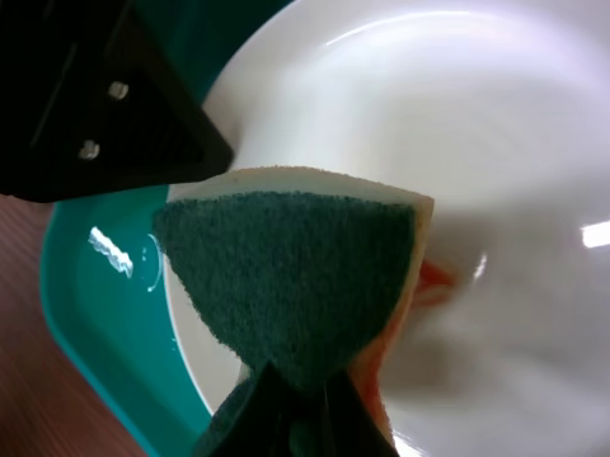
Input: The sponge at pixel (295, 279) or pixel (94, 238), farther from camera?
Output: Pixel (94, 238).
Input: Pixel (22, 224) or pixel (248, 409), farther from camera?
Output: Pixel (22, 224).
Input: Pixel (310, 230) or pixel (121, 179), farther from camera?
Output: Pixel (121, 179).
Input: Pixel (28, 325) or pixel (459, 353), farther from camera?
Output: Pixel (28, 325).
